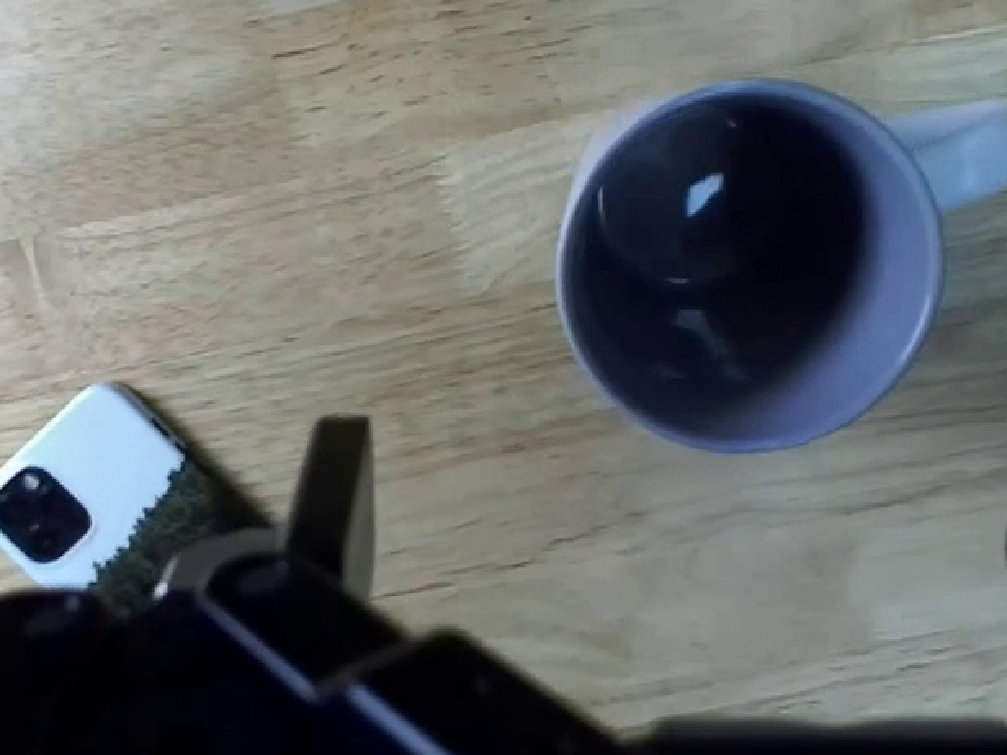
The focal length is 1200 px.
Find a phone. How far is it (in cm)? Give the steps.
Location: (80, 484)
Endpoints: (33, 436), (129, 532)
Span in pixels = sqrt((129 - 33)**2 + (532 - 436)**2) = 136 px
Actual span ~ 4.7 cm
Distance = focal length * actual span / span in pixels = 1200 * 4.7 / 136 = 41.5 cm
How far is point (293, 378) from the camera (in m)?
0.410
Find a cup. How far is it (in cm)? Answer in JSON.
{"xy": [749, 244], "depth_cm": 38.0}
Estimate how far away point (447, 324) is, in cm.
40.2
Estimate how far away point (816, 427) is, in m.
0.271
